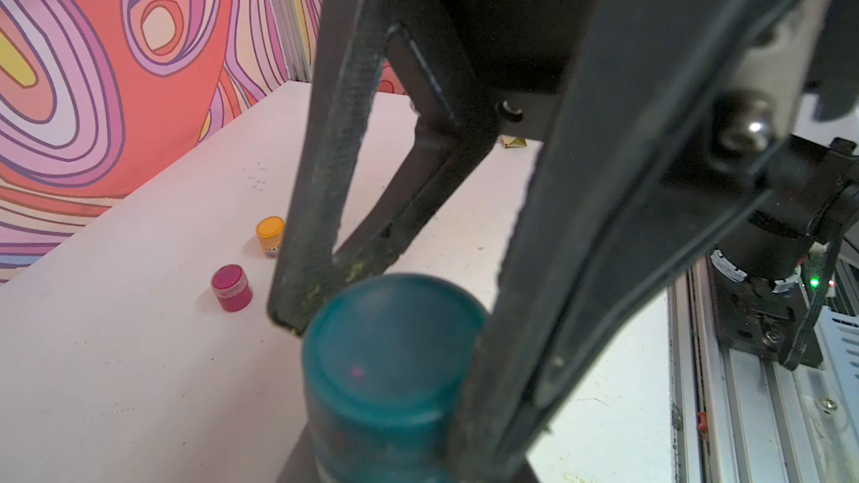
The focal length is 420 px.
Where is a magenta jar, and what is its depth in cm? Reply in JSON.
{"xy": [231, 288], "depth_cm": 41.8}
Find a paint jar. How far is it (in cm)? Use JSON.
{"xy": [397, 465], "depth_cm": 6.0}
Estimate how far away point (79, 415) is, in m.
0.363
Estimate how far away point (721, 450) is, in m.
0.300
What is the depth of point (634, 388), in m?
0.338
